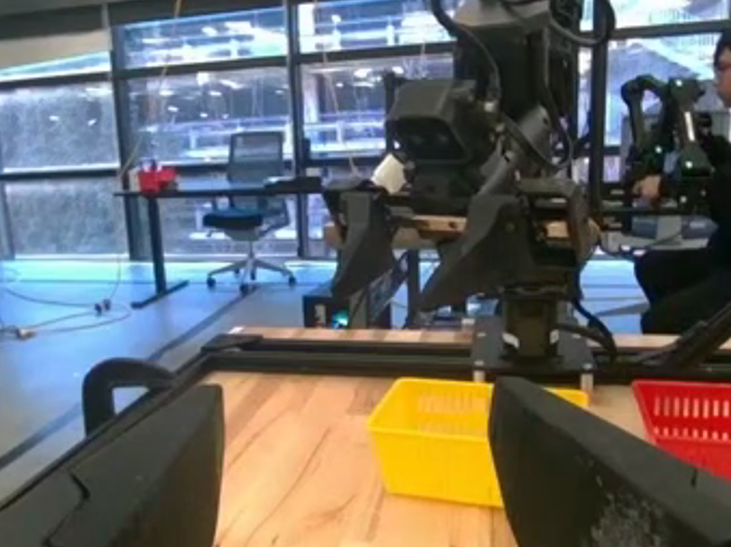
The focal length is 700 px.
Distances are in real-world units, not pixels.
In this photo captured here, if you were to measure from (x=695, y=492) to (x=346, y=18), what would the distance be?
462.7 centimetres

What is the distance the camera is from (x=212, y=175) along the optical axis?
186.13 inches

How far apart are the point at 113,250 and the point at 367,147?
1983 mm

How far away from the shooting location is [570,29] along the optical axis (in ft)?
1.65

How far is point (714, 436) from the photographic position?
22.58 inches

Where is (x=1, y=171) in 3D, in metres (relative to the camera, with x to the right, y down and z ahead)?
(-2.692, -0.758, 4.930)

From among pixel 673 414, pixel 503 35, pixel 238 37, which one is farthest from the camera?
pixel 238 37

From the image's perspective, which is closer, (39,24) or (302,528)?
(302,528)

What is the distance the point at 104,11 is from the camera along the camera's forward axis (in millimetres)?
4620

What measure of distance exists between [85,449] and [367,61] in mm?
4133

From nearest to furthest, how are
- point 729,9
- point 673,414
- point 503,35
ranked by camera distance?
point 503,35
point 673,414
point 729,9

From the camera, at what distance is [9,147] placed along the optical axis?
16.044 feet

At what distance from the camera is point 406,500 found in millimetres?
516

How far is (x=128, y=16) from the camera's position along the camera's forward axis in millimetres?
4609

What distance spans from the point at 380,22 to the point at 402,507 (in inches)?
166.48

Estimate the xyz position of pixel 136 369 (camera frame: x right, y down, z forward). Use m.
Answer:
(-0.241, 0.101, 0.714)

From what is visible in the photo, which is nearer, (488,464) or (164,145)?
(488,464)

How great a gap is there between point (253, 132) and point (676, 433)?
14.107ft

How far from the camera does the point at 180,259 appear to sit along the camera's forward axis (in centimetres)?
496.6

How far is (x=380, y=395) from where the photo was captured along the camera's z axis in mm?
734

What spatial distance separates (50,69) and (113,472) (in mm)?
5355

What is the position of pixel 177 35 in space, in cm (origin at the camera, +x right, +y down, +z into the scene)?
(-126.1, -159.4, 459.6)

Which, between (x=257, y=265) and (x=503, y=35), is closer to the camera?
(x=503, y=35)
